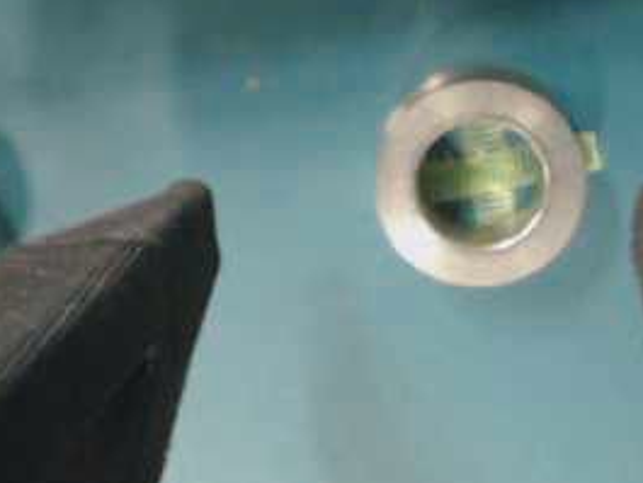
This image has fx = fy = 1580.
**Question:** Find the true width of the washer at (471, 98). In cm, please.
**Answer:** 2.5 centimeters.

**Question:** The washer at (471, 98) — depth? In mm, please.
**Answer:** 183 millimeters.

